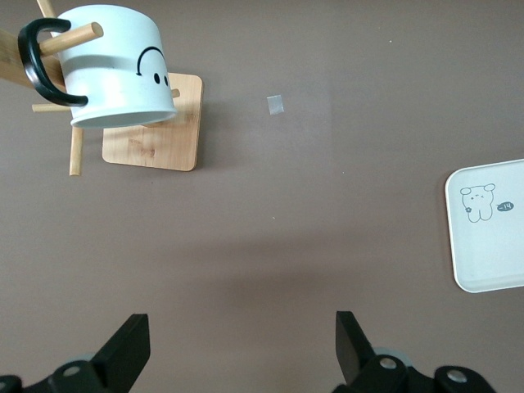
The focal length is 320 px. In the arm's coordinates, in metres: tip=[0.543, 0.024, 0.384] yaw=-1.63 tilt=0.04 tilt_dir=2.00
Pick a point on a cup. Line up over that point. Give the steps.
Cup: at (115, 65)
Going straight down, the gripper lands at: (267, 211)
Gap right in the image ≈ -0.113 m
Gap up in the image ≈ 0.163 m
Image right, in the arm's axes = (cos(yaw), sin(yaw)) = (cos(-1.63), sin(-1.63)) = (-0.059, -0.998)
Image up, in the arm's axes = (-sin(yaw), cos(yaw)) = (0.998, -0.059)
Move = gap right × image right + gap up × image up = -0.113 × (-0.059, -0.998) + 0.163 × (0.998, -0.059) = (0.169, 0.103) m
Goal = tip + move = (0.543, 0.024) + (0.169, 0.103) = (0.712, 0.127) m
Length of the move = √(0.169² + 0.103²) = 0.198 m
Lined up before moving (within 0.02 m)? 0.198 ≥ 0.02, so no
